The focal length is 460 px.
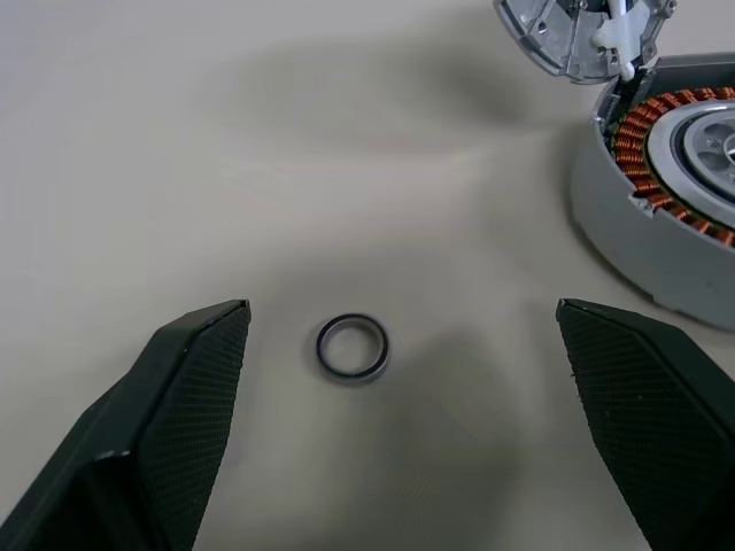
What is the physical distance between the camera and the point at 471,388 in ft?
0.365

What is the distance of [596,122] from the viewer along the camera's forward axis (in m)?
0.129

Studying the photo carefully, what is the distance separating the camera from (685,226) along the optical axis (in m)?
0.105

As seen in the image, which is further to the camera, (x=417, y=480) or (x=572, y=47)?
(x=572, y=47)

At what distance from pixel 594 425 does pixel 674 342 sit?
0.024m

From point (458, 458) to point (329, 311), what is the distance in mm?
51

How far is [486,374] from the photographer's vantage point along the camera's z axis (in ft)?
0.371

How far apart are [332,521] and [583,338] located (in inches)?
2.52

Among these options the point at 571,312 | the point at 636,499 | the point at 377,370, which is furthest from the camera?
the point at 377,370

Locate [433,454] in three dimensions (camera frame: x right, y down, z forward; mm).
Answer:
(15, 41, 103)

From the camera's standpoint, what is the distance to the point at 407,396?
0.366ft

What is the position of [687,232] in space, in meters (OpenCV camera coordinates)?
(0.074, -0.010, 0.105)

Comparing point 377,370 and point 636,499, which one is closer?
point 636,499

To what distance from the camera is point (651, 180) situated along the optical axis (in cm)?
12.3

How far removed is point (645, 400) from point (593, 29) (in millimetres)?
114

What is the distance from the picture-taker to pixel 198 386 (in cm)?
7.2

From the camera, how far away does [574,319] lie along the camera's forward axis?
9.3 cm
